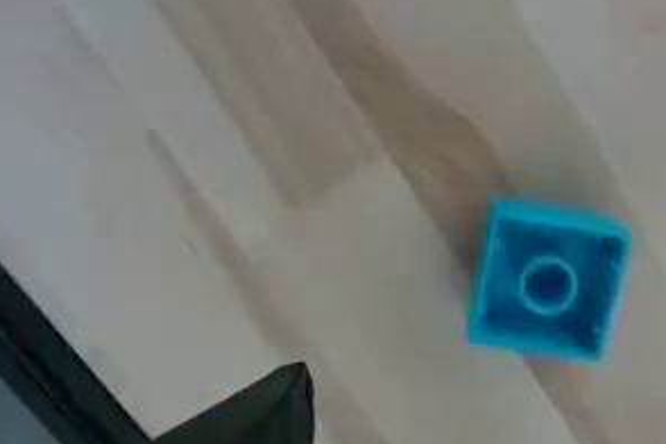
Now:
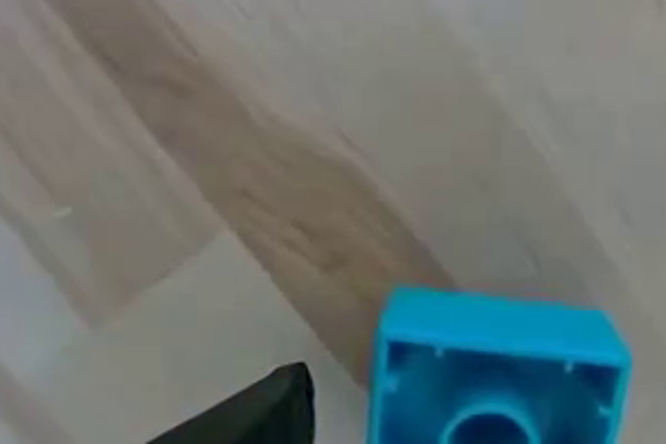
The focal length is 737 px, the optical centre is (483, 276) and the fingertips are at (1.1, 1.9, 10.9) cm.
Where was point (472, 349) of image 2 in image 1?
[544, 228]
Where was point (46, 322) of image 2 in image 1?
[262, 207]
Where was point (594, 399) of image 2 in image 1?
[609, 259]
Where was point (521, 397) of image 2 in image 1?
[566, 264]
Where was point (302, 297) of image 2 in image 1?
[429, 201]
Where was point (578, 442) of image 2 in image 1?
[599, 283]
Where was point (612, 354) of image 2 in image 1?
[621, 233]
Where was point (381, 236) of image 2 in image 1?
[482, 164]
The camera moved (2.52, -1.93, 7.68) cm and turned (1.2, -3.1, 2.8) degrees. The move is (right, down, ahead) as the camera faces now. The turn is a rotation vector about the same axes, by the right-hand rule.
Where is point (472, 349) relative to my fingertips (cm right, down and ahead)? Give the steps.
Same point in image 1: (544, 228)
Lens distortion: small
With the camera's turn undone = (544, 228) rotated by (-1.2, 3.1, -2.8) degrees = (582, 239)
Parallax in x = 582 − 472 = 110 px
Pixels from centre = 582 − 483 = 99 px
Depth = (focal length × move right − pixels from centre × move ahead) ÷ parallax = (737 × 2.52 − 99 × 7.68) ÷ 110 = (1857.24 − 760.32) ÷ 110 = 1096.92 ÷ 110 = 10.0 cm
Right of the camera = (x − centre x) × depth ÷ focal length = (472 − 483) × 10.0 ÷ 737 = -0.1 cm
Down from the camera = (y − centre y) × depth ÷ focal length = (349 − 276) × 10.0 ÷ 737 = 1.0 cm
Offset = (right, down, depth) − fingertips = (-0.1, 1.0, 10.0) − (1.1, 1.9, 10.9) = (-1.2, -0.9, -0.9) cm
Between the fingers? maybe
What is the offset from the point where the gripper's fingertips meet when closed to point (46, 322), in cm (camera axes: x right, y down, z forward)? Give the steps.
Same point in image 1: (262, 207)
Lens distortion: small
With the camera's turn undone = (262, 207) rotated by (-1.2, 3.1, -2.8) degrees = (302, 233)
Parallax in x = 302 − 46 = 256 px
Pixels from centre = 302 − 483 = -181 px
Depth = (focal length × move right − pixels from centre × move ahead) ÷ parallax = (737 × 2.52 − (-181) × 7.68) ÷ 256 = (1857.24 − (-1390.08)) ÷ 256 = 3247.32 ÷ 256 = 12.7 cm
Right of the camera = (x − centre x) × depth ÷ focal length = (46 − 483) × 12.7 ÷ 737 = -7.5 cm
Down from the camera = (y − centre y) × depth ÷ focal length = (322 − 276) × 12.7 ÷ 737 = 0.8 cm
Offset = (right, down, depth) − fingertips = (-7.5, 0.8, 12.7) − (1.1, 1.9, 10.9) = (-8.6, -1.1, 1.8) cm
Between the fingers? no
